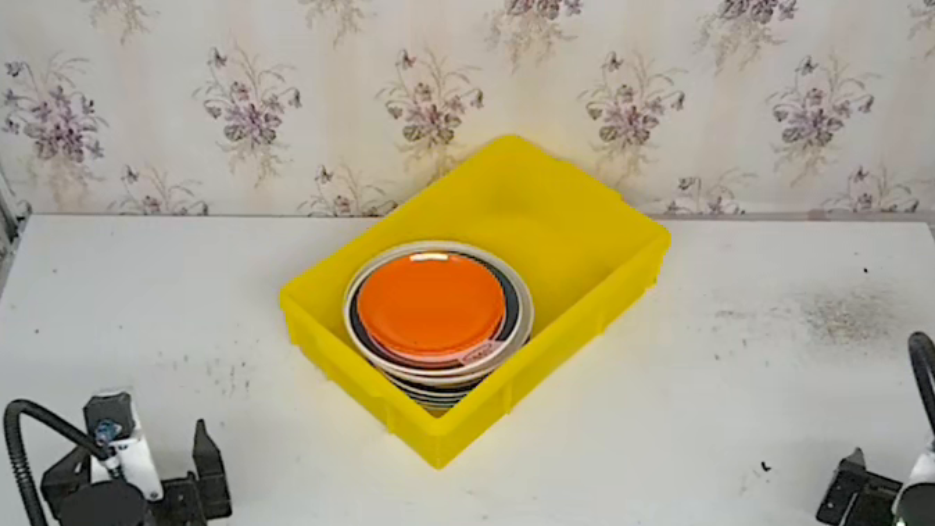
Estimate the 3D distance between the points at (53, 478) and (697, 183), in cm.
83.1
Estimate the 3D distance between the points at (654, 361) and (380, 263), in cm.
31.7
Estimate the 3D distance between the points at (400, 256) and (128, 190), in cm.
38.7
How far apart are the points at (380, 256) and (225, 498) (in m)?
0.352
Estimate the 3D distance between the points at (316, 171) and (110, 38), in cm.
27.5
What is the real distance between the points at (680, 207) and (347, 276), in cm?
46.2
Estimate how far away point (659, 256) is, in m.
1.112
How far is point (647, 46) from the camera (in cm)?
113.5
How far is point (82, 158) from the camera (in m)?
1.221
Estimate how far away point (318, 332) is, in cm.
100.7
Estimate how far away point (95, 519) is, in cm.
67.9
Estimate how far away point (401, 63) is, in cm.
115.1
